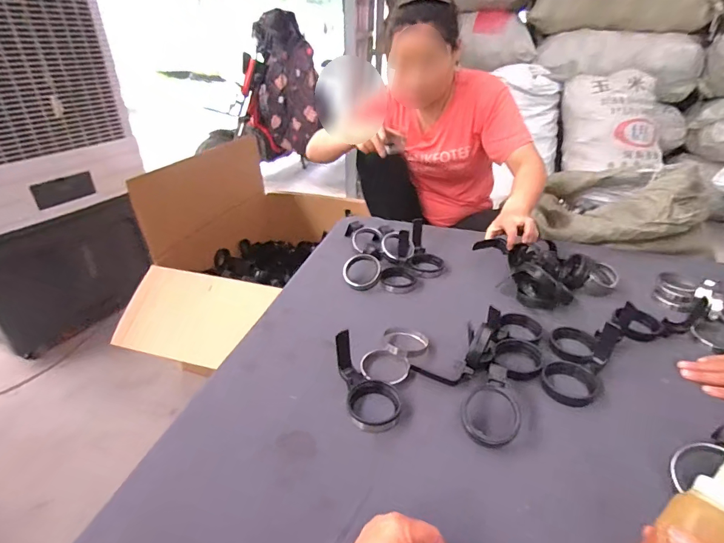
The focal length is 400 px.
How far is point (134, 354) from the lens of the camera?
1308 millimetres

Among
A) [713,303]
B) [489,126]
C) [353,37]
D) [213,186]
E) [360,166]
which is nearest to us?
[713,303]

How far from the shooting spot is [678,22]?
6.418 ft

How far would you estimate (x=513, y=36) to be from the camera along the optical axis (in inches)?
89.41

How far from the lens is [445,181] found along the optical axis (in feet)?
3.821

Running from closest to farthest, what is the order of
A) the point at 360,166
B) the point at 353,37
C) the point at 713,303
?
the point at 713,303 < the point at 360,166 < the point at 353,37

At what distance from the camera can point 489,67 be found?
2360mm

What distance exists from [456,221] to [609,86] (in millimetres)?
1236

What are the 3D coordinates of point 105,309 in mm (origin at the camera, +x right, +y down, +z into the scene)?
(-896, 135, 1408)

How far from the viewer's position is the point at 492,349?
23.35 inches

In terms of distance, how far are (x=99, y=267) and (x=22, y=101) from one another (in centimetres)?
52.0

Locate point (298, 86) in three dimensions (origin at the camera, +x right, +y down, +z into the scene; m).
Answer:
(-0.360, -1.042, 2.265)

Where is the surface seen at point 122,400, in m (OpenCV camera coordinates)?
(-0.698, 0.378, 1.175)

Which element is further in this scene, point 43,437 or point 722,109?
point 722,109

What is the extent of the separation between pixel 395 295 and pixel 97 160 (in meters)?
1.048

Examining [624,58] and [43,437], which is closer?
[43,437]

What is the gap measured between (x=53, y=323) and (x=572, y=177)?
5.401 feet

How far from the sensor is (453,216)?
1.228 meters

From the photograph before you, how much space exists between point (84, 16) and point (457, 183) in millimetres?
1155

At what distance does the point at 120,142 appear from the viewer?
1280 mm

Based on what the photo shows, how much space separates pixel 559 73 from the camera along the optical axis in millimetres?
2056

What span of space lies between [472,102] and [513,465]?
34.29 inches
